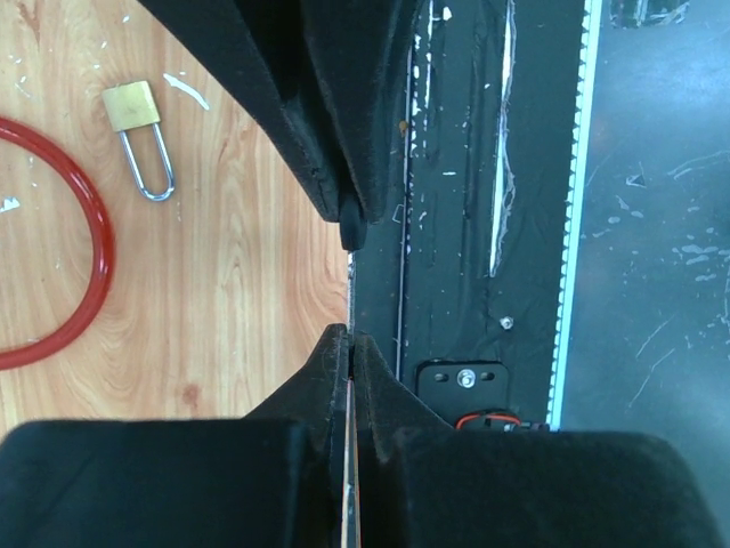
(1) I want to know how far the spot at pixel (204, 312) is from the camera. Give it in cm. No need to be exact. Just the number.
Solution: 34
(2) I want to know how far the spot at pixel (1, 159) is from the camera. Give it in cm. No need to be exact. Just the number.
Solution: 31
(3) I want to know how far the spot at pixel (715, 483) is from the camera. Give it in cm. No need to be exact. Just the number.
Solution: 42
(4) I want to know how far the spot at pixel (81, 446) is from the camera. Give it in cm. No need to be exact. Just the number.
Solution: 3
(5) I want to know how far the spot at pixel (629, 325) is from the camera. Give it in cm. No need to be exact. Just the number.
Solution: 38
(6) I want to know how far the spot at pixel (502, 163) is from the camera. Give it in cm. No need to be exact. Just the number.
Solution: 35
